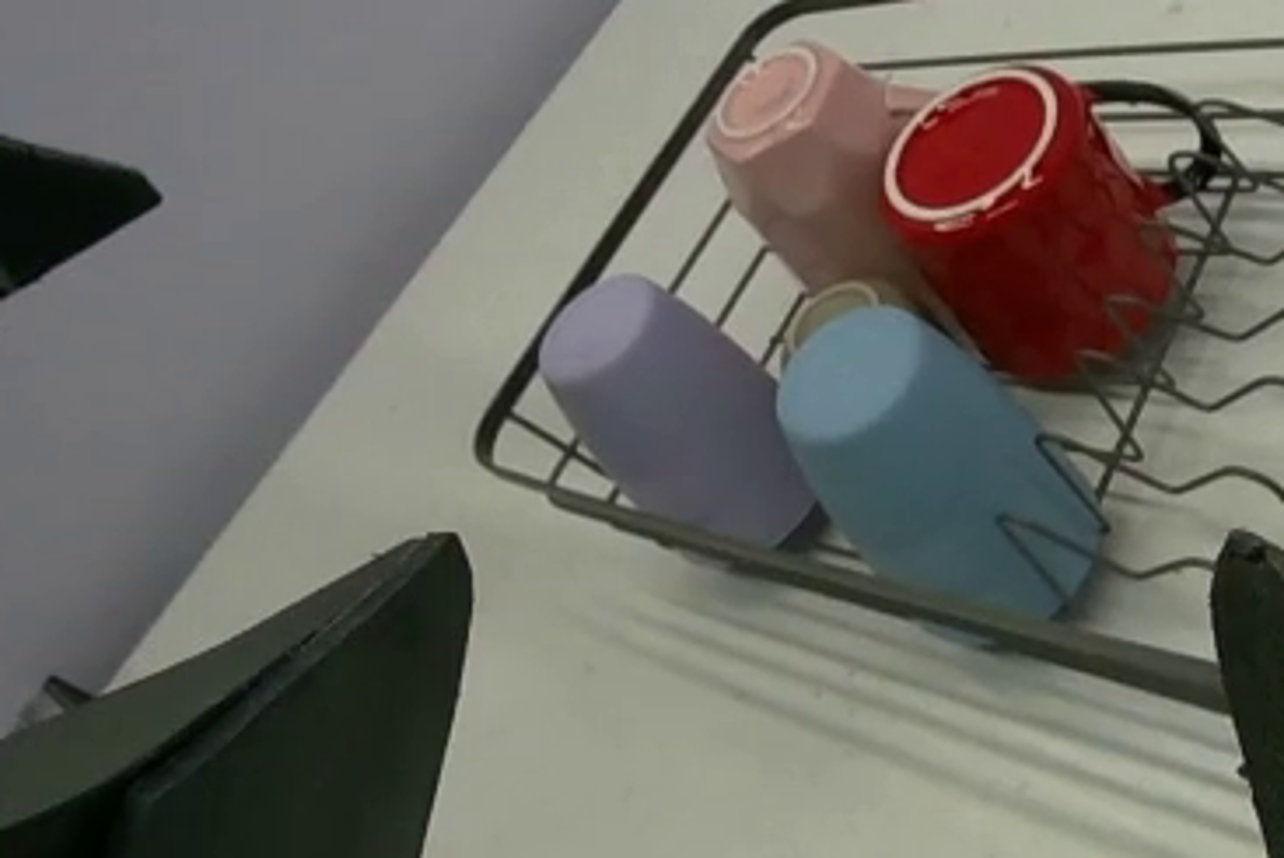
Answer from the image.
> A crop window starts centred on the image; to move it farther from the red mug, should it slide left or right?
left
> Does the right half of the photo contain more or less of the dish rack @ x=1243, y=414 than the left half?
more
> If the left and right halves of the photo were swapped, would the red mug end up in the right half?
no
